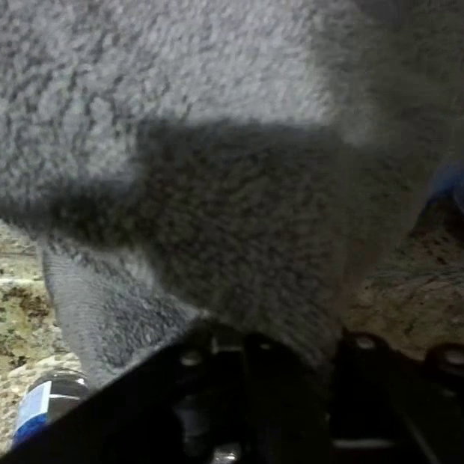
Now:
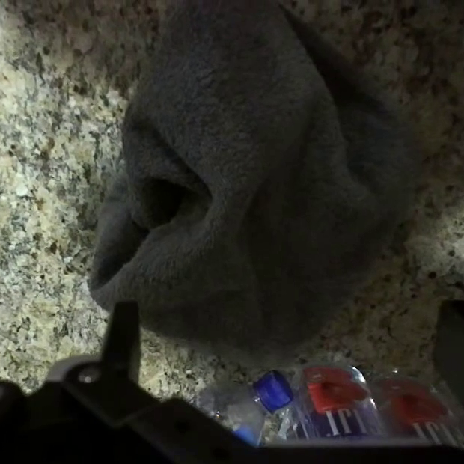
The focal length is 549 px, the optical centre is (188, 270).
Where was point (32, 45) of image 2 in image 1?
out of view
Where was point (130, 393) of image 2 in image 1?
on the gripper
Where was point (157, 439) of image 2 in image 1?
on the gripper
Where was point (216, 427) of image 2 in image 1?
on the gripper
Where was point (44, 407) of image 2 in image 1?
on the gripper
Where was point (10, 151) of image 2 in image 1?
out of view
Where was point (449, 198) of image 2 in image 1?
out of view
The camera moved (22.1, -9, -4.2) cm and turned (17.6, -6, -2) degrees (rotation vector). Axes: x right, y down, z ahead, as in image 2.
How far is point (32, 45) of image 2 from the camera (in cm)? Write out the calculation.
Same point in image 1: out of view, so can't triangulate
Estimated depth ≈ 40.3 cm
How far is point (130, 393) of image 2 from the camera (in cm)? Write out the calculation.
Same point in image 1: it moves with the camera, so can't triangulate
Estimated depth ≈ 10.9 cm
